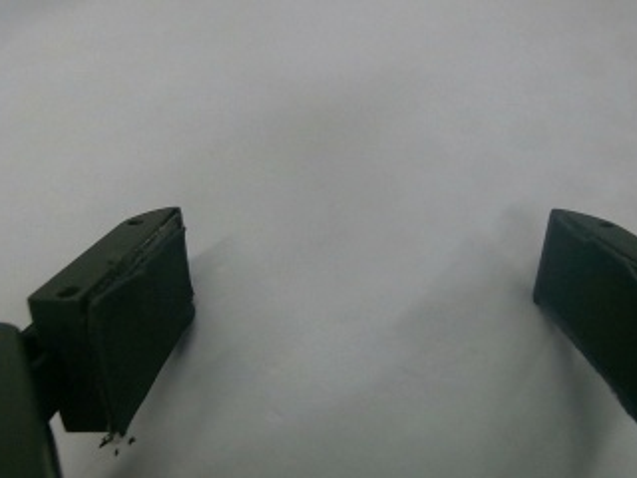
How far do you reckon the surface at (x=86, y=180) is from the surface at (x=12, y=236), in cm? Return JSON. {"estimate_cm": 2}
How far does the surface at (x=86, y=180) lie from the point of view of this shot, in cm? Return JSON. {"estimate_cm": 12}
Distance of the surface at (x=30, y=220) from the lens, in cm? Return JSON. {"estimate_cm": 11}
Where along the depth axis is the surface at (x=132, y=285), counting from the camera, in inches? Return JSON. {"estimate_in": 3}
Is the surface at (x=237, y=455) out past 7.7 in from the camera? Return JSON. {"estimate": false}
